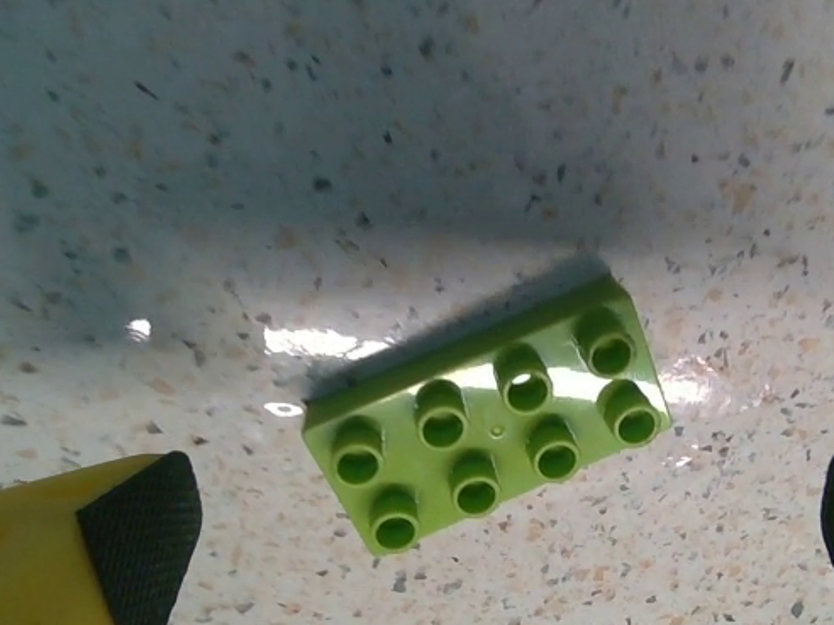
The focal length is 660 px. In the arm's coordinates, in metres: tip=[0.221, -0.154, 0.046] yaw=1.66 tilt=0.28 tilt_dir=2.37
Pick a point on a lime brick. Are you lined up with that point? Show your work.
Lime brick: at (489, 431)
Going straight down, the gripper lands at: (478, 394)
Gap right in the picture ~ 0.002 m
Gap up in the picture ~ -0.007 m
Picture right, in the arm's axes = (cos(yaw), sin(yaw)) = (cos(1.66), sin(1.66)) = (-0.089, 0.996)
Picture up, in the arm's axes = (-sin(yaw), cos(yaw)) = (-0.996, -0.089)
Move = gap right * picture right + gap up * picture up = 0.002 * (-0.089, 0.996) + (-0.007) * (-0.996, -0.089) = (0.007, 0.003) m
Target = tip + move = (0.221, -0.154) + (0.007, 0.003) = (0.228, -0.151) m
Length of the move = sqrt(0.007**2 + 0.003**2) = 0.008 m
Lined up (within 0.02 m)? 0.008 < 0.02, so yes
